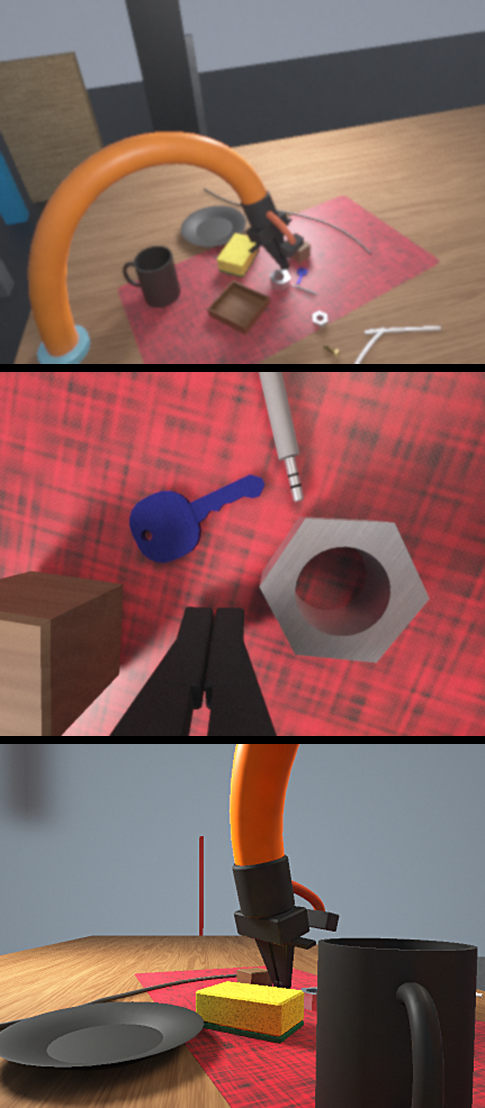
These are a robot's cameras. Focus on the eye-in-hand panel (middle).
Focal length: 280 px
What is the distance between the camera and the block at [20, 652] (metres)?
0.071m.

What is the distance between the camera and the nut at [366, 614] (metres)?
0.082m.

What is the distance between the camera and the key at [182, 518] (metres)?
0.094m.

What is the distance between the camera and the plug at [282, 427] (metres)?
0.083m.

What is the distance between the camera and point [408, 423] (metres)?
0.085m.

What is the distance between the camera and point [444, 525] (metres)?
0.088m.

